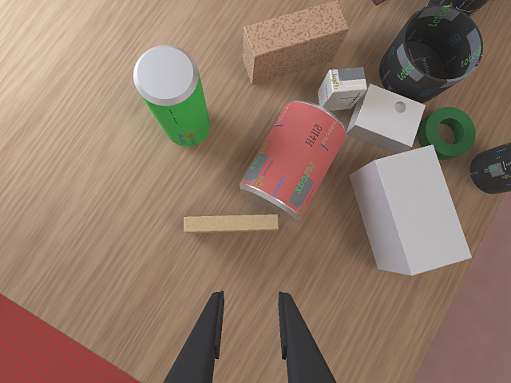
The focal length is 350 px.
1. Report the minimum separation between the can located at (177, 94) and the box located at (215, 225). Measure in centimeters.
9 cm
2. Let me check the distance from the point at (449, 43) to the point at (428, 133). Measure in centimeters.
11 cm
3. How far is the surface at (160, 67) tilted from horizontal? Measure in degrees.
0°
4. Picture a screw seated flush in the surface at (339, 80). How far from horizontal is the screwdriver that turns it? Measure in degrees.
90°
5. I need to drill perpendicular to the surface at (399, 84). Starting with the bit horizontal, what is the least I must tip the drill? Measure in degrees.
3°
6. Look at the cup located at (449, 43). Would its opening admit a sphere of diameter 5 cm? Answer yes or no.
yes
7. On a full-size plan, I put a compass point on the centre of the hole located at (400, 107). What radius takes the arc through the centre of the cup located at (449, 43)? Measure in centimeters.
7 cm
